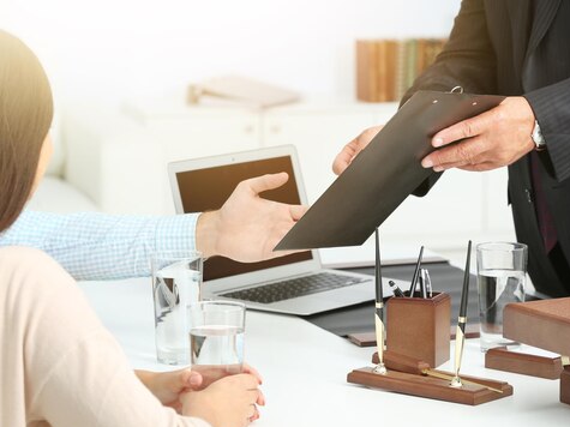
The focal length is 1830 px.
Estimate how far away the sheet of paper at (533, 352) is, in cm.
235.7
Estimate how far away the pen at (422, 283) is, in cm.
234.4
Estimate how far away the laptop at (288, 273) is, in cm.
281.4
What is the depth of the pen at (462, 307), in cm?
221.6
